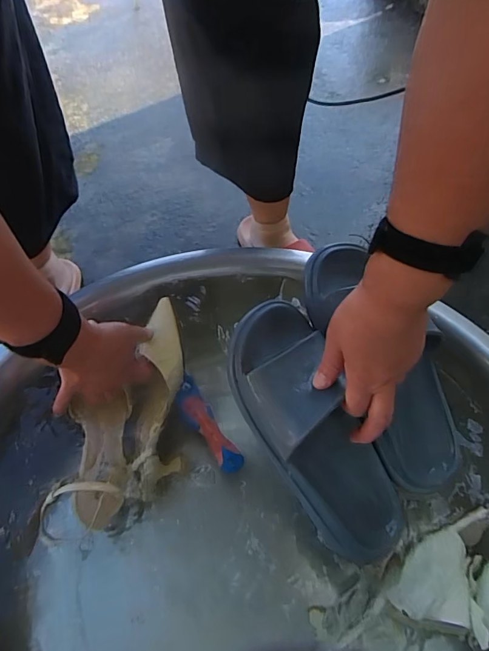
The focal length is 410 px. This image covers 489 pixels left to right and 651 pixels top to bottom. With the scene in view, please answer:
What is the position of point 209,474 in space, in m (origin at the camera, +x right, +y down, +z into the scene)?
(-0.037, 0.156, 0.434)

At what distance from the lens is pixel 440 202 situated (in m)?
0.26

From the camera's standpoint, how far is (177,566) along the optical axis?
438 mm

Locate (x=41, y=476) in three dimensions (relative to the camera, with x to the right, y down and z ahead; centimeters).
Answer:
(-22.0, 16.4, 44.9)

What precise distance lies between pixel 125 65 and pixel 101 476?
4.077ft

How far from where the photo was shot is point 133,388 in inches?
19.54

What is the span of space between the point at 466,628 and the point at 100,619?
34.3 centimetres

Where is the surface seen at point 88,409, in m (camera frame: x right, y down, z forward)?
(-0.181, 0.098, 0.483)

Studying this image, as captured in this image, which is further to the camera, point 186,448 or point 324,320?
point 186,448

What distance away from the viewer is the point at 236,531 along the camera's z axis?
1.444 ft

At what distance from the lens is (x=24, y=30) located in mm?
520

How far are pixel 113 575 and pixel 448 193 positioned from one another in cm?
46.9

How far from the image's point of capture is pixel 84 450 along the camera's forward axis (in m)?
0.47

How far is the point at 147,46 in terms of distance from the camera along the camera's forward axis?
4.339 ft

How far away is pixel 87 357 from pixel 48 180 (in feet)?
1.05

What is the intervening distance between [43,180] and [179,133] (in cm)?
54.0

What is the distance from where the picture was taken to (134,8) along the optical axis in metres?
1.49

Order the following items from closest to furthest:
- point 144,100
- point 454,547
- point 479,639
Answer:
point 479,639 → point 454,547 → point 144,100

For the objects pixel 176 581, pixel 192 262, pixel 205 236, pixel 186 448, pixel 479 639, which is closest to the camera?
pixel 479 639

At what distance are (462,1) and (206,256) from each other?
40.6 centimetres

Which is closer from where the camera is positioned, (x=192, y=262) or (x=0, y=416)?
(x=0, y=416)

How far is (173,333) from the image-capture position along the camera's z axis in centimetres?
50.8

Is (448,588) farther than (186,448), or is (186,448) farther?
(186,448)
